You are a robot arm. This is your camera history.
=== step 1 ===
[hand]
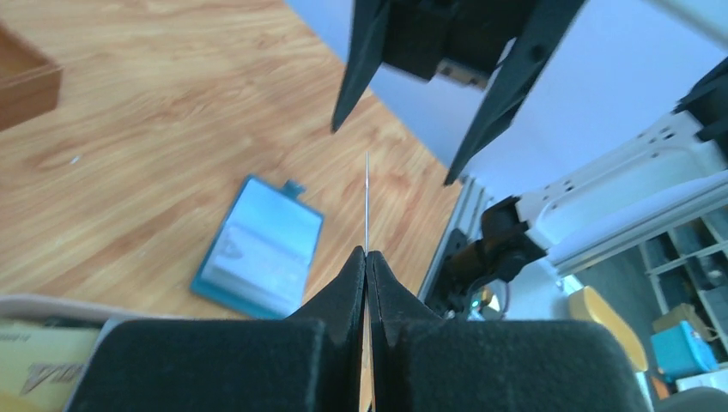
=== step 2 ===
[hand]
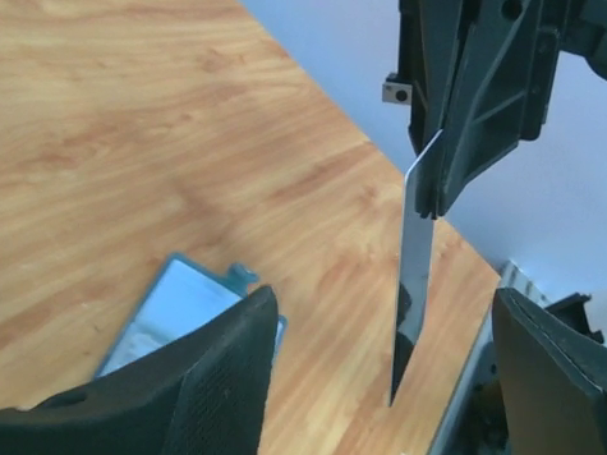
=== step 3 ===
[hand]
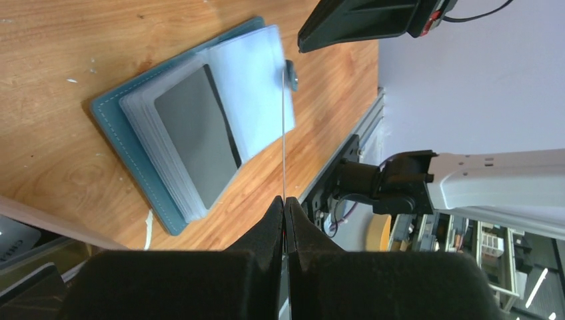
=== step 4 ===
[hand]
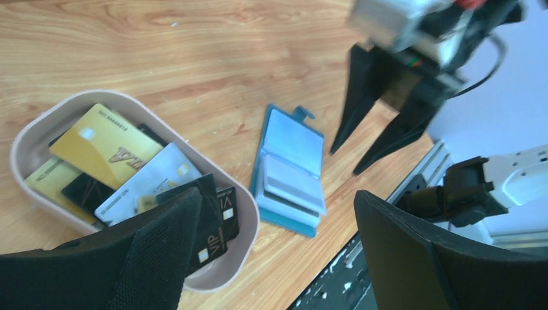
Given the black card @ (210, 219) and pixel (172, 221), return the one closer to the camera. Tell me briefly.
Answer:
Looks like pixel (172, 221).
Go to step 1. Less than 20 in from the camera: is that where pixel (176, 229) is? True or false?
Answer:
true
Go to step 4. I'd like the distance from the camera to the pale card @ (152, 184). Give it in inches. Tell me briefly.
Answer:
The depth is 9.3 in.
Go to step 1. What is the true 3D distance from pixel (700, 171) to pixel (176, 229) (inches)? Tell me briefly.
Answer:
I'd say 20.0 in.
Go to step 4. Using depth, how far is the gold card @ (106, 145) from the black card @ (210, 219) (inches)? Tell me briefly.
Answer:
About 4.2 in apart.
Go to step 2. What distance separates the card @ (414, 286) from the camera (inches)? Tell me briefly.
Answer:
8.4 in, roughly.
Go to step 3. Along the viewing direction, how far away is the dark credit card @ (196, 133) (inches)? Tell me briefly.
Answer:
Close to 7.2 in.
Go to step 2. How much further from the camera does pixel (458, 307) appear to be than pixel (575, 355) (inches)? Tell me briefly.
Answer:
By about 20.9 in.
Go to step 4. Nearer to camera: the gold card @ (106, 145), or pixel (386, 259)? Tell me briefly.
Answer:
That's pixel (386, 259).
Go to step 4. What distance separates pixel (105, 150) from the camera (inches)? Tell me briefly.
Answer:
Its depth is about 8.8 in.
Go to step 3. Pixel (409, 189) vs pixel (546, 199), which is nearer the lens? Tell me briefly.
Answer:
Pixel (546, 199) is closer.
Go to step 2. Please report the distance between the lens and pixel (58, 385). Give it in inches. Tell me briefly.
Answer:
Roughly 13.1 in.
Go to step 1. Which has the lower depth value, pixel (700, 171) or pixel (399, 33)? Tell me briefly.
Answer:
Pixel (399, 33), I think.
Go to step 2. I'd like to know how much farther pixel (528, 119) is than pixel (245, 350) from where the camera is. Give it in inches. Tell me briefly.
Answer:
I'd say 4.7 in.
